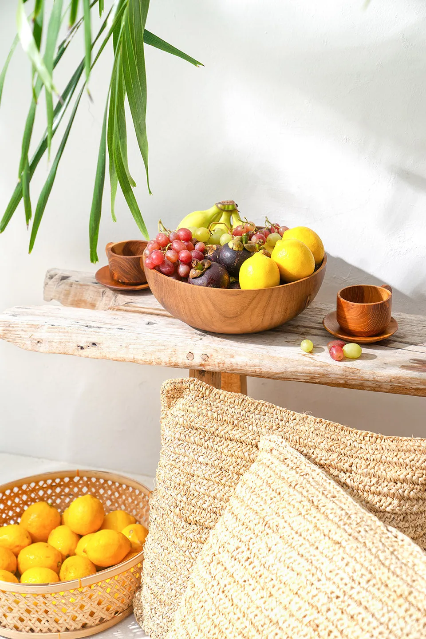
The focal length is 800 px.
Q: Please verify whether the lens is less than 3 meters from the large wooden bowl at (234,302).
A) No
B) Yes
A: B)
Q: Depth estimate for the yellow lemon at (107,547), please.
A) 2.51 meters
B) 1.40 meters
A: B)
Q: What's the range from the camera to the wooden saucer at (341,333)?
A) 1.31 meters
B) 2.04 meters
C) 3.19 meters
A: A)
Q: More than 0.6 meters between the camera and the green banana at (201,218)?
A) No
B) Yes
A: B)
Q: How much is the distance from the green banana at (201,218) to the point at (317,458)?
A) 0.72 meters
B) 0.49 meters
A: B)
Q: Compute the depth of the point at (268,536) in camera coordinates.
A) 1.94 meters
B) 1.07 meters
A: B)
